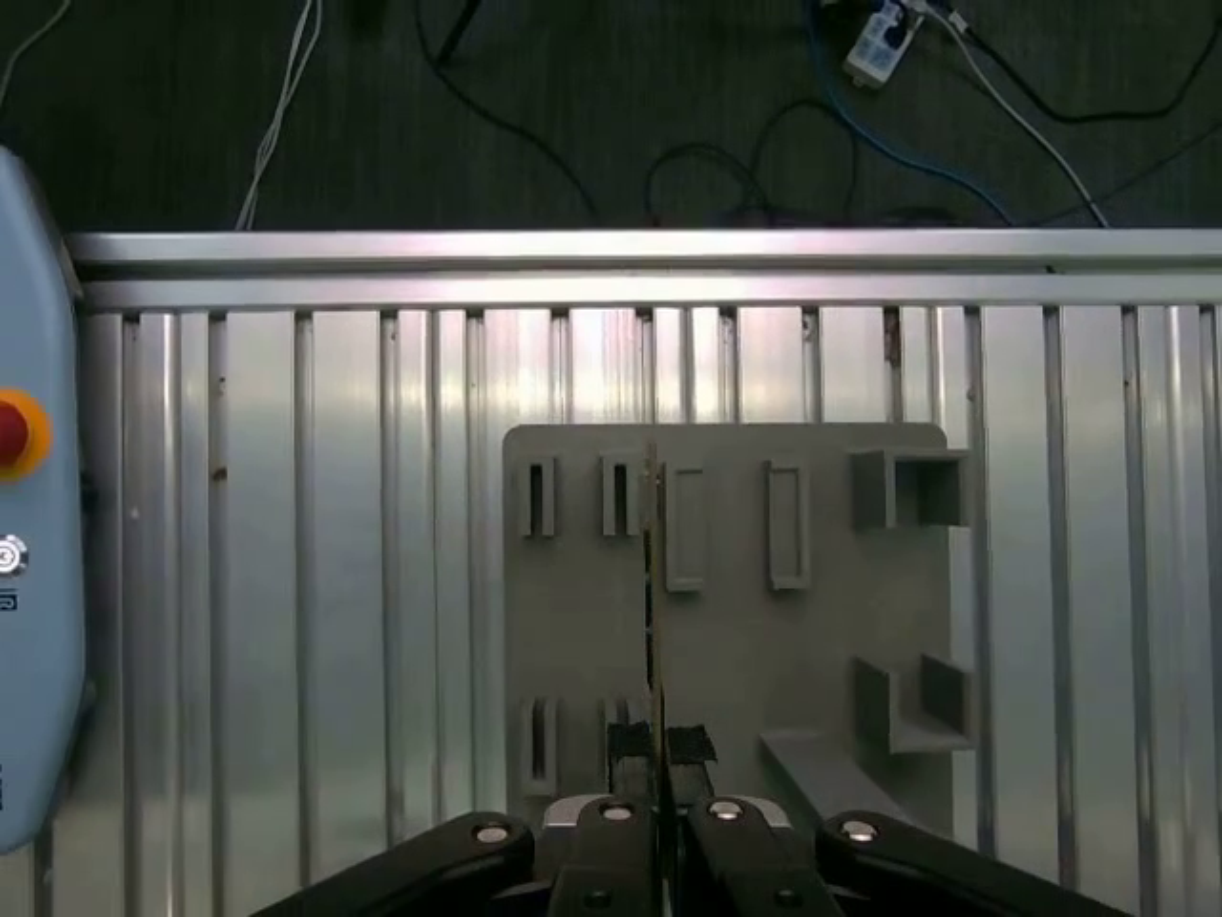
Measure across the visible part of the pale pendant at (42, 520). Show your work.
Real span ≈ 26.2 cm
Edges: (42, 201), (42, 826)
Apparent span = 826 - 201 = 625 px
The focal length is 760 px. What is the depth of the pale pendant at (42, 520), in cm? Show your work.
Distance from the camera = focal length · real span / apparent span = 760 · 26.2 / 625 = 31.9 cm
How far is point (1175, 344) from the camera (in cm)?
36.9
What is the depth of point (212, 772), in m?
0.34
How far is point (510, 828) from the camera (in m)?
0.10
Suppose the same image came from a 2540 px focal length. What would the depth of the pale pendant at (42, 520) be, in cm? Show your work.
Distance from the camera = focal length · real span / apparent span = 2540 · 26.2 / 625 = 106.5 cm
